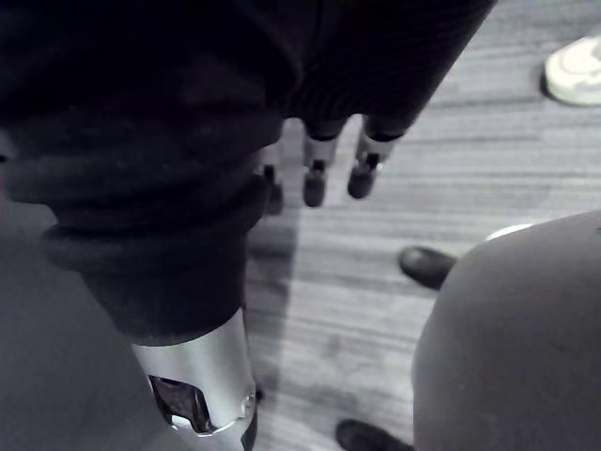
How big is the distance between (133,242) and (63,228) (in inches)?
0.85

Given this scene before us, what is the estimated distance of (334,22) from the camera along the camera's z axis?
6.2cm

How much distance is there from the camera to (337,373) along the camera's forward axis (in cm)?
56.2

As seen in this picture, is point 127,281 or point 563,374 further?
point 563,374

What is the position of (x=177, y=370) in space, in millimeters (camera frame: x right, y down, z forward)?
(-39, 46, 96)

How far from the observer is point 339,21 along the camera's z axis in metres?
0.062

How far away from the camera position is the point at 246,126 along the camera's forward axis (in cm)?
6.3

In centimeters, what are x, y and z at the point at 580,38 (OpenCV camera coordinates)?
(49.7, -33.8, 46.2)

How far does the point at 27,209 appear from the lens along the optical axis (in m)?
0.189

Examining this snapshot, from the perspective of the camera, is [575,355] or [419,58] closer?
[419,58]

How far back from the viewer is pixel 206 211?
0.213ft

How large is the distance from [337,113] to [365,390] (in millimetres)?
567

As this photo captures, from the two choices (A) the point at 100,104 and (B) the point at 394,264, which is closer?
(A) the point at 100,104

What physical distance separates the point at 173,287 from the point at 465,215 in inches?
21.69

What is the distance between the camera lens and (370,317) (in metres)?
0.548

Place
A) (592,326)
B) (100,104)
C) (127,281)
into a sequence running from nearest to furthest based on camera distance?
1. (100,104)
2. (127,281)
3. (592,326)

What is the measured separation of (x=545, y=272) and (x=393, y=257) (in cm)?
43.2

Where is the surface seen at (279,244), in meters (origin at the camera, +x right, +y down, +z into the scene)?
(-0.029, 0.022, 0.632)

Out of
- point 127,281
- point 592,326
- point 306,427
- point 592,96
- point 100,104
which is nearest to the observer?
point 100,104

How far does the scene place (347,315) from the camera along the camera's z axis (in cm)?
56.5

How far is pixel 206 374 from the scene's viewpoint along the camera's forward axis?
9.9 centimetres

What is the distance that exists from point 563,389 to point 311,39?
15.9 cm

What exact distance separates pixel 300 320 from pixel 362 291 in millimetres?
148
